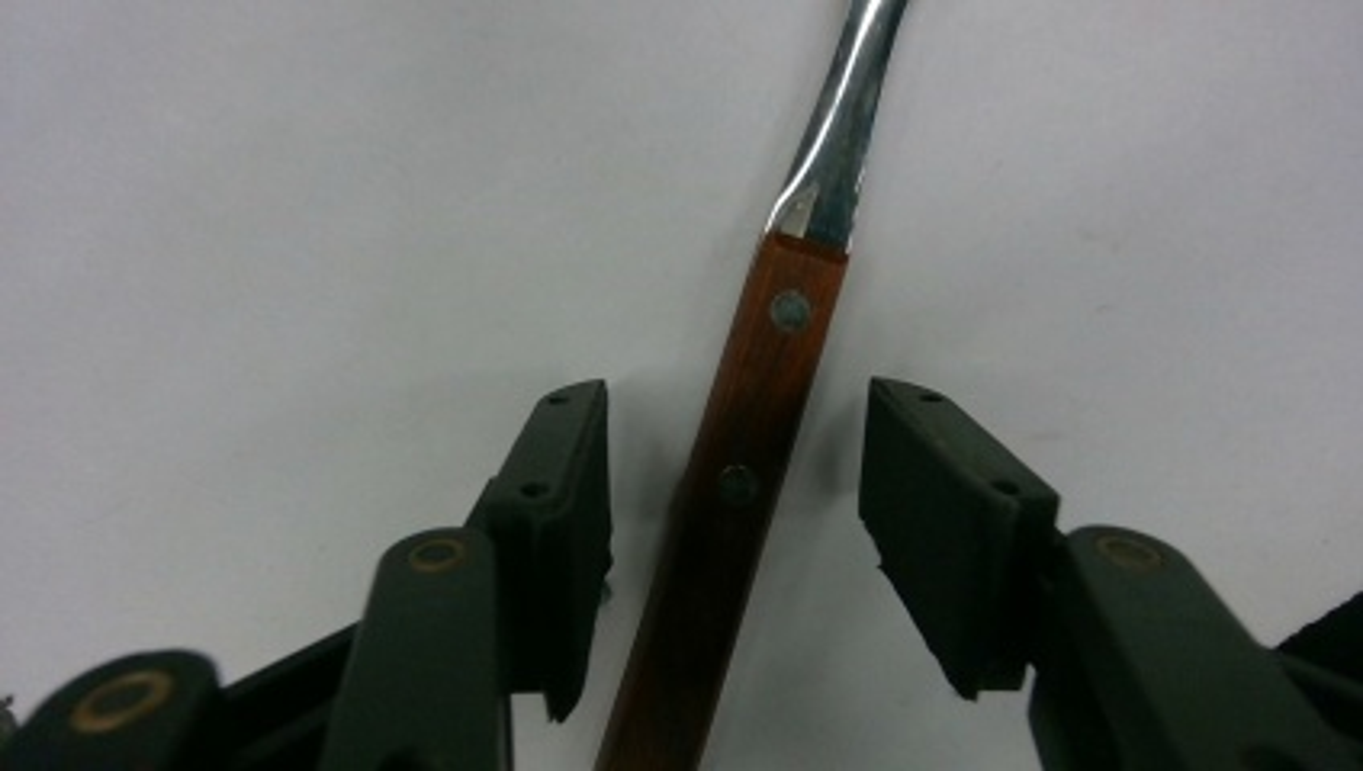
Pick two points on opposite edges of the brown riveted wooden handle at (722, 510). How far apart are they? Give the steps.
Real size ≈ 1.2 cm
Endpoints: (677, 497), (767, 524)
Size in the image = √((767 − 677)² + (524 − 497)²) = 94 px
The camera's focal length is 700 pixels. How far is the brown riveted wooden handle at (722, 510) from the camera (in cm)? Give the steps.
Distance = focal length × real size / size in the image = 700 × 1.2 / 94 = 8.9 cm
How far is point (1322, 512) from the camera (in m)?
0.116
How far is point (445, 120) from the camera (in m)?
0.108
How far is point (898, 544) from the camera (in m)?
0.086
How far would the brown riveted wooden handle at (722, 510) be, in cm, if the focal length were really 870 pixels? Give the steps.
Distance = focal length × real size / size in the image = 870 × 1.2 / 94 = 11.1 cm
